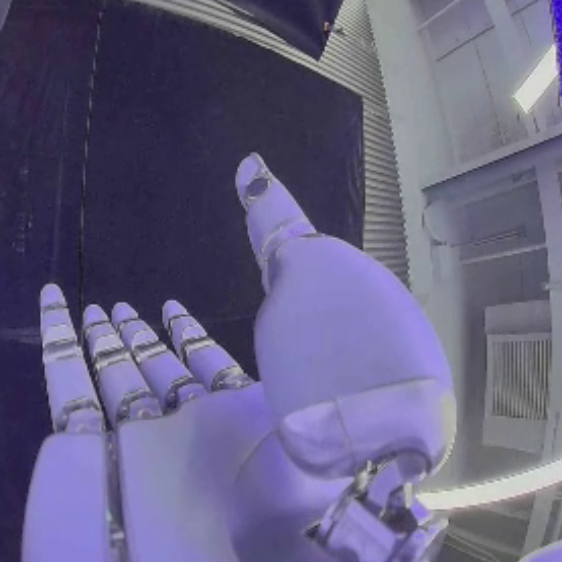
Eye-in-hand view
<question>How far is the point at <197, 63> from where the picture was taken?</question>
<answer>Close to 680 millimetres.</answer>
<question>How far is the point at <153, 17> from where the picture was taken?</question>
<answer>Close to 590 millimetres.</answer>
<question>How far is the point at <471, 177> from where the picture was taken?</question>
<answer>Close to 1506 millimetres.</answer>
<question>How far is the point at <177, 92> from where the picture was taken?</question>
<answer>Close to 662 millimetres.</answer>
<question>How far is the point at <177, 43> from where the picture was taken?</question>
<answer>Close to 640 millimetres.</answer>
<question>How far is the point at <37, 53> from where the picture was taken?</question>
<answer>Close to 431 millimetres.</answer>
